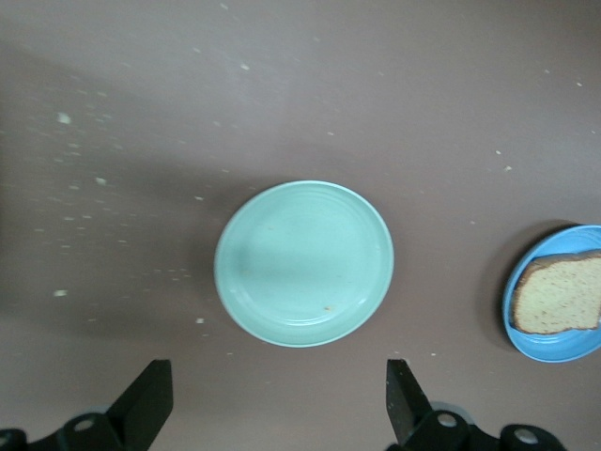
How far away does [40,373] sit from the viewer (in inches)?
16.41

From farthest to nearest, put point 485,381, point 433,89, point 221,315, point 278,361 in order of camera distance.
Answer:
1. point 485,381
2. point 278,361
3. point 221,315
4. point 433,89

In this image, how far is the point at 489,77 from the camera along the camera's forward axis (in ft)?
1.322

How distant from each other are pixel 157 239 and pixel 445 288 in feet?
1.177

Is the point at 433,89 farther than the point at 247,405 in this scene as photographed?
No

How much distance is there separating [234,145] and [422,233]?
0.803ft

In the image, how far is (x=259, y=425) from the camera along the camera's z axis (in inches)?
19.15

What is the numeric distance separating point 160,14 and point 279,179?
0.192 m

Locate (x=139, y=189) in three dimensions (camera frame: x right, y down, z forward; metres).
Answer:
(-0.171, -0.042, 0.377)

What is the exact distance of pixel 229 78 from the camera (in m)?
0.362

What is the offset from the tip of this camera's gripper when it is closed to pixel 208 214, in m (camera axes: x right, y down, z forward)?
(-0.093, -0.079, 0.232)

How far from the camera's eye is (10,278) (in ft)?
1.253

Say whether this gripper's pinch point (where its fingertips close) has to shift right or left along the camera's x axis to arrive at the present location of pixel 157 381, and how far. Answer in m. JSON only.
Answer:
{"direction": "left", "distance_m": 0.044}

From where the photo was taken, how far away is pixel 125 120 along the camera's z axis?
0.357 metres

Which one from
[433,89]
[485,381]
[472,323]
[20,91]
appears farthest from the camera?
[485,381]

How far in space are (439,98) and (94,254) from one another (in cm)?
41.3

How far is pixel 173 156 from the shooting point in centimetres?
37.4

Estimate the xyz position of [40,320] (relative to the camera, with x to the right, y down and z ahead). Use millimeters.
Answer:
(-291, 101, 399)

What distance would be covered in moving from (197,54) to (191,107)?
0.050m

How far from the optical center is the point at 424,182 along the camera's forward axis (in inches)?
16.77

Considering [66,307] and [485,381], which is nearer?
[66,307]

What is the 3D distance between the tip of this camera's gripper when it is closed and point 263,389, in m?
0.342

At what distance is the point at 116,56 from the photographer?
1.119 feet

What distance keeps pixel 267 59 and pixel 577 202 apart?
0.425m

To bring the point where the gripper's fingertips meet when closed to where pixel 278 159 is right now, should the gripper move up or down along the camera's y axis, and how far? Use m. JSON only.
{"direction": "up", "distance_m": 0.138}

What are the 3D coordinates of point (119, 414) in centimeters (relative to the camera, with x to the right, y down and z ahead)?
(-5.8, 5.8, 11.3)

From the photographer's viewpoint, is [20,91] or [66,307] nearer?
[20,91]
